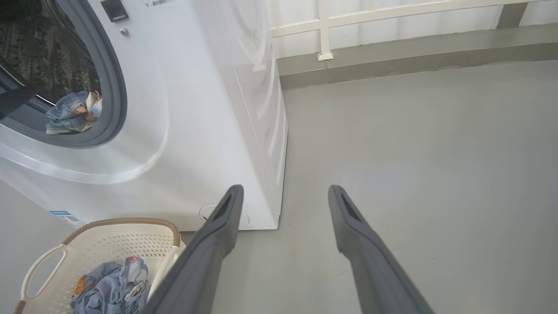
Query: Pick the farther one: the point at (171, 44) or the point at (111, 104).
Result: The point at (111, 104)
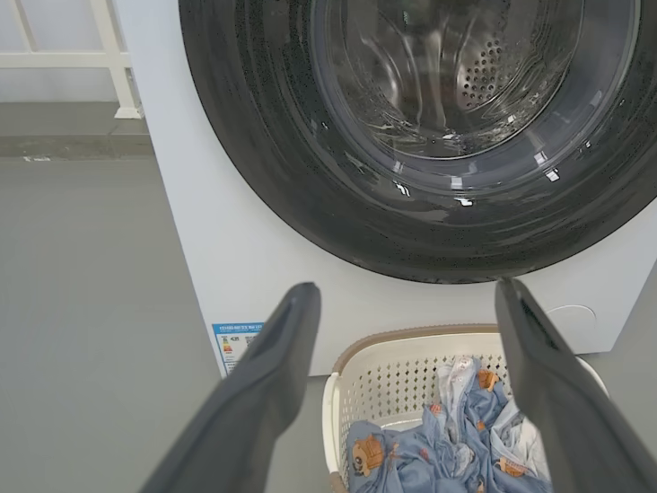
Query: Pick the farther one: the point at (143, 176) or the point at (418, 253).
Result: The point at (143, 176)
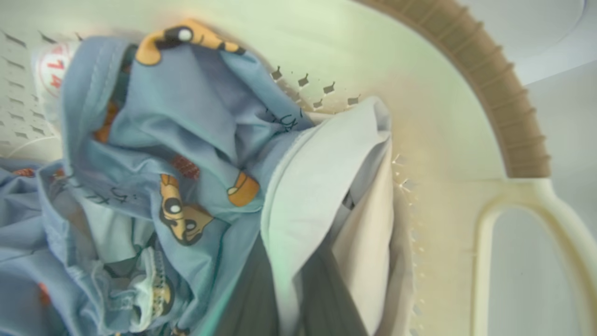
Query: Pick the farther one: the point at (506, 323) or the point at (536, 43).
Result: The point at (506, 323)
